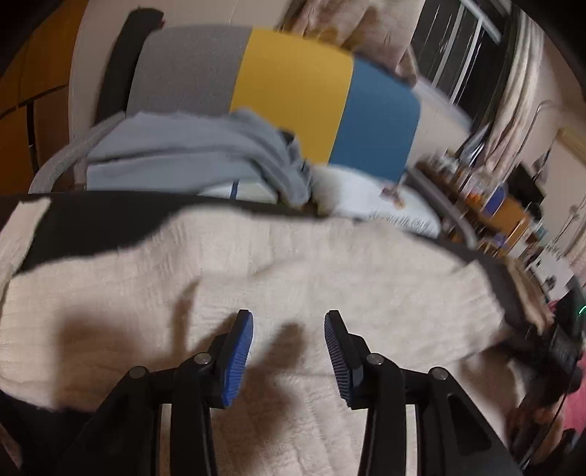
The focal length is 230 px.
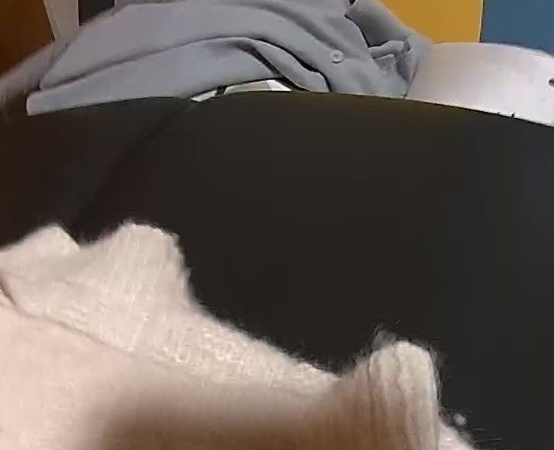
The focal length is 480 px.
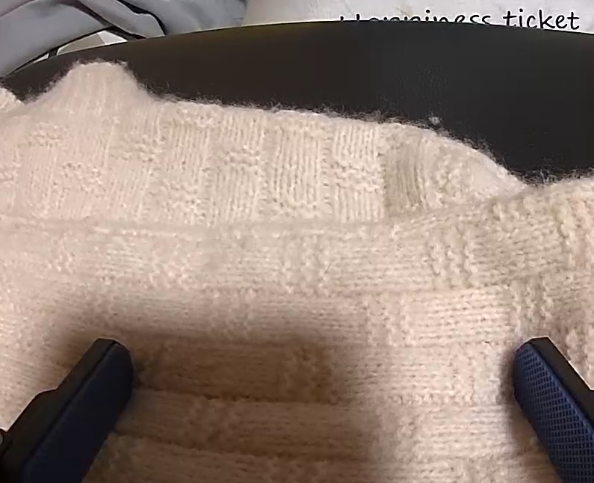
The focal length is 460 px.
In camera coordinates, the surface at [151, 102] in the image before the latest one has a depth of 43 cm.
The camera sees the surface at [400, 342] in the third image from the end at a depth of 16 cm.
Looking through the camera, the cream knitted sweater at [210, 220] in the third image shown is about 13 cm away.
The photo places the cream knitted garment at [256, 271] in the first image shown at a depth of 18 cm.
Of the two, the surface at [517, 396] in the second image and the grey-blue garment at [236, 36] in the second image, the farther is the grey-blue garment at [236, 36] in the second image.
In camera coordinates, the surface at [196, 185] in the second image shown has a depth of 30 cm.
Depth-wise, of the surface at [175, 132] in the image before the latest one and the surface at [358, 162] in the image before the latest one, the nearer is the surface at [358, 162] in the image before the latest one.
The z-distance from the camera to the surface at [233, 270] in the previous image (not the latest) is 24 cm.
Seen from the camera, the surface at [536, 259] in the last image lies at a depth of 11 cm.
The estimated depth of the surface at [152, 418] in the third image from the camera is 11 cm.
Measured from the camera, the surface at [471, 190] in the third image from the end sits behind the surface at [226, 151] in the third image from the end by 49 cm.
